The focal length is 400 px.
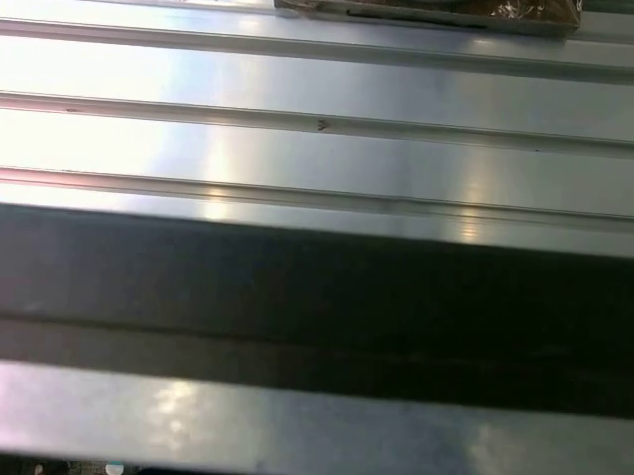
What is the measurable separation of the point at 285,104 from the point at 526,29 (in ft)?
0.44

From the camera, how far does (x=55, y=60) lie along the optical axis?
0.21 metres

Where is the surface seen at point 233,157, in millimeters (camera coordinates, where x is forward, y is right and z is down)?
(208, -44, -42)

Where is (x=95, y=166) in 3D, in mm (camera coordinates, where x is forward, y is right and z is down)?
(205, -115, -37)

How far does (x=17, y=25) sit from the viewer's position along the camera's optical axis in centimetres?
21.1

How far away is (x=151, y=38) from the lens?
213mm

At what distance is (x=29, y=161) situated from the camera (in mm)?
205

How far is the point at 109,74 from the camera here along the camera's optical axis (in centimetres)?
21.0

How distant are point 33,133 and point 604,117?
303 mm

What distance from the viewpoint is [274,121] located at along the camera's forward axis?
213 mm

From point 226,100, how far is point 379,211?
0.10 m

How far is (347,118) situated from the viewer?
0.21 m

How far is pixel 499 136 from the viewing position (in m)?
0.21

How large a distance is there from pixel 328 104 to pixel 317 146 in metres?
0.02

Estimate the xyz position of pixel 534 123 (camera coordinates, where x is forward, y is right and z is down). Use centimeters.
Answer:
(20.9, 11.5, -6.0)

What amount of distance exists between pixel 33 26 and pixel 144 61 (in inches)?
2.48

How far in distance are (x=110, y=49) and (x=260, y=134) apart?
0.09 m

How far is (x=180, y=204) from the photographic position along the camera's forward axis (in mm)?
206
